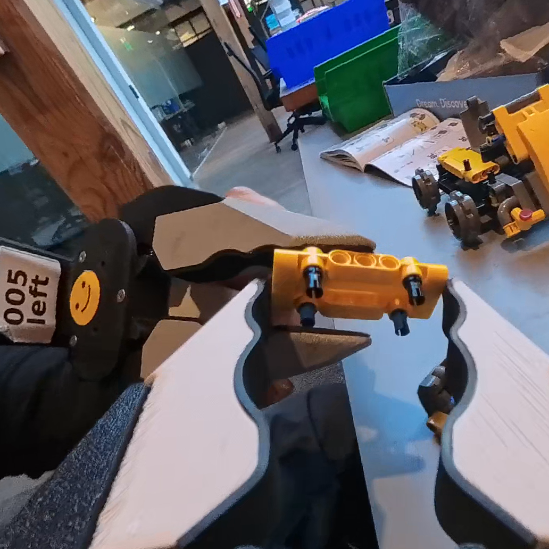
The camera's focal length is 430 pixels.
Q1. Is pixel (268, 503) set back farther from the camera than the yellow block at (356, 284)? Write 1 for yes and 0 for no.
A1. 0

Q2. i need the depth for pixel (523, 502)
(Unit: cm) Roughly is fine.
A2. 6

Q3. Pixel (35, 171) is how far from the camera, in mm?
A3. 4424

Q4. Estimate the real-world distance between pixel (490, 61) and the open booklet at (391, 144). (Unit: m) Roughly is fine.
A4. 0.15

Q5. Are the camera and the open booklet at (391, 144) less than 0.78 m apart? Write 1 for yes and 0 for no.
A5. 1

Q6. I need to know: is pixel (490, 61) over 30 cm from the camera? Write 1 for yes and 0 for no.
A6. 1

